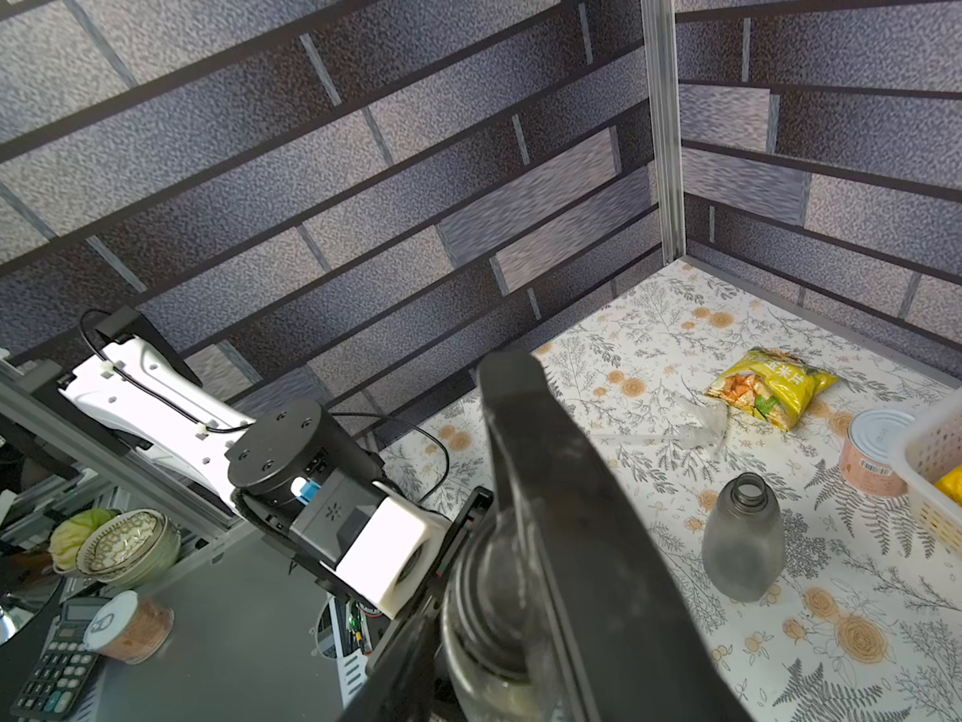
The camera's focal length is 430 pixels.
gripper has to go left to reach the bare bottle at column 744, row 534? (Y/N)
N.
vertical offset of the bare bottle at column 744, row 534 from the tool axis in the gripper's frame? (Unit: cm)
down by 20.1
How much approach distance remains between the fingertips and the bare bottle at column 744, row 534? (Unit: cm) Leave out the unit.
24.2
